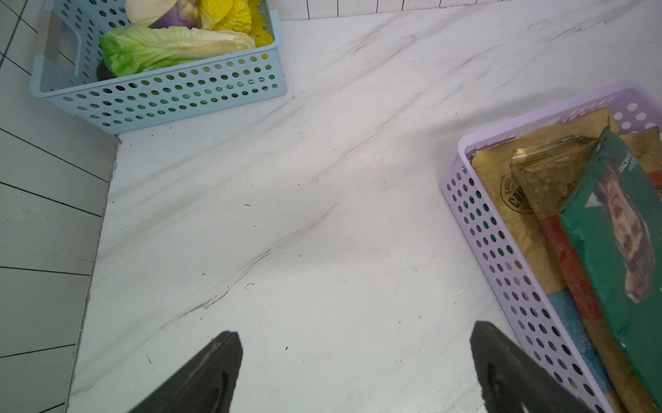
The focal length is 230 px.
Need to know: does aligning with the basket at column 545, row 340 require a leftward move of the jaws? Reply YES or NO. NO.
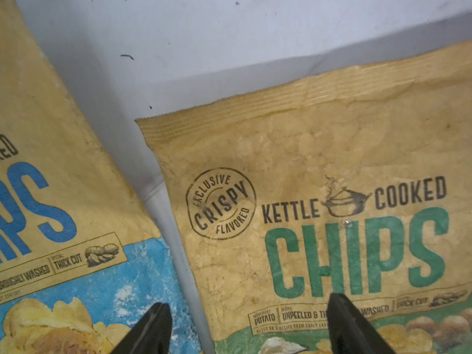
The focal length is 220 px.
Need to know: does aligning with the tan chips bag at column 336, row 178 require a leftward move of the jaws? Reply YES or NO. NO.
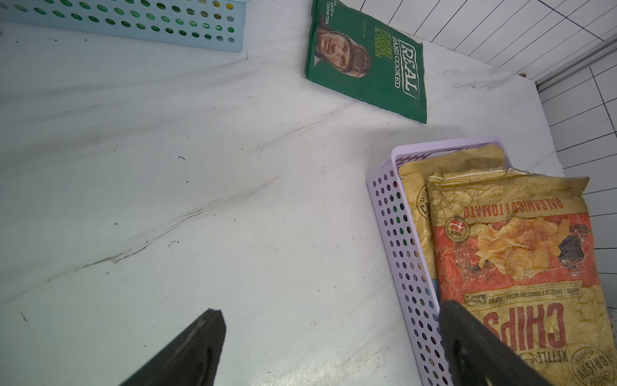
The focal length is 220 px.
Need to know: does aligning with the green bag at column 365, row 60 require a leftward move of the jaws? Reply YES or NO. NO.
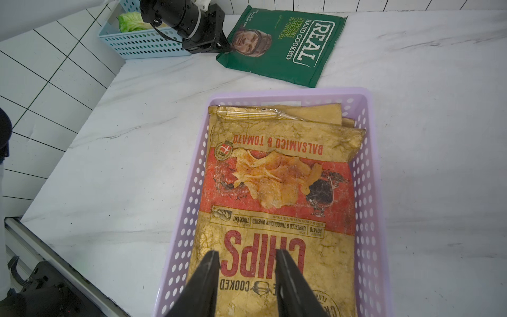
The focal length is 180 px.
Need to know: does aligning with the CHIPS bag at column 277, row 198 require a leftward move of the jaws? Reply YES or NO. NO.
